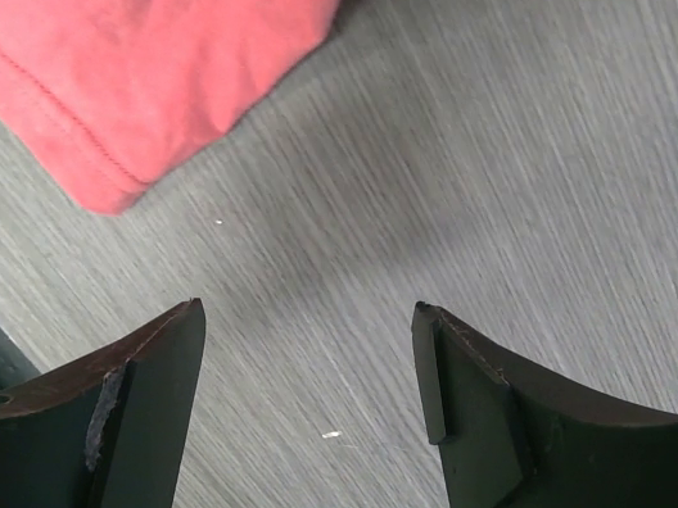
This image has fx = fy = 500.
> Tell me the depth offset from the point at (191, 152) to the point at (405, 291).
0.034 m
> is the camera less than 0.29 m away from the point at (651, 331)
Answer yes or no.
yes
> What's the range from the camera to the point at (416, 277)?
0.203 m
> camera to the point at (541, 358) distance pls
0.218 m
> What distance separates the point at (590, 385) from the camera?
0.224 m
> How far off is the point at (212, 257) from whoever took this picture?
0.197 m
